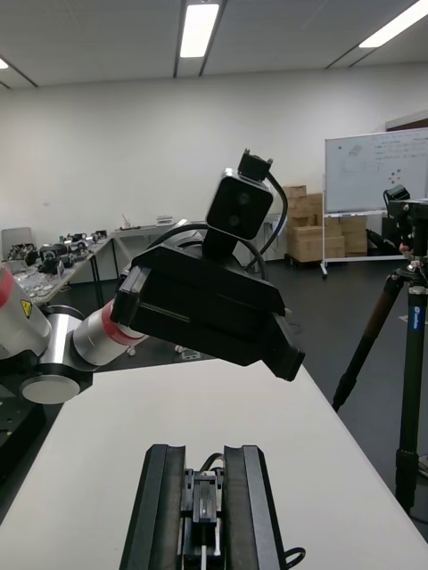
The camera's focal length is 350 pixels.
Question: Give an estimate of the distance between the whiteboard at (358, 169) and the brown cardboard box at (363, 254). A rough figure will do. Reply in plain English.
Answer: distance from the whiteboard at (358, 169) to the brown cardboard box at (363, 254) is roughly 119 cm

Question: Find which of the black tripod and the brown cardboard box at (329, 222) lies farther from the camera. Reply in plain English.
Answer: Between the brown cardboard box at (329, 222) and the black tripod, the one that lies farther from the camera is the brown cardboard box.

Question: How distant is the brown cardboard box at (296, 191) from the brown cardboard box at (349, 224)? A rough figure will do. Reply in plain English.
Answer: The brown cardboard box at (349, 224) and the brown cardboard box at (296, 191) sit about 88 cm from each other.

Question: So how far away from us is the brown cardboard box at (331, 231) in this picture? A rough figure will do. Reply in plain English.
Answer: As far as I can tell, the brown cardboard box at (331, 231) is 488 cm from the camera.

